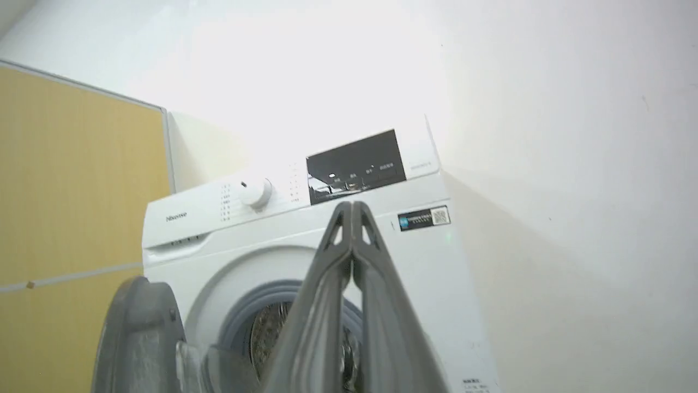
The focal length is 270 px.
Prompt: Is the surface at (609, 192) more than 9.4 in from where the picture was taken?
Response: Yes.

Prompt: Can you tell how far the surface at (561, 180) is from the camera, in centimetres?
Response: 54.5 cm.

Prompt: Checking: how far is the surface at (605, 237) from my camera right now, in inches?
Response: 20.5 in.

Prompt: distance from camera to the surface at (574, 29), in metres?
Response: 0.536 m.

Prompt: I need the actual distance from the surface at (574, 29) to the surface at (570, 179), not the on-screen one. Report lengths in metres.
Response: 0.321 m.

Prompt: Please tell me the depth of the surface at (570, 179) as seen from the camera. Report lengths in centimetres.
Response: 54.0 cm.

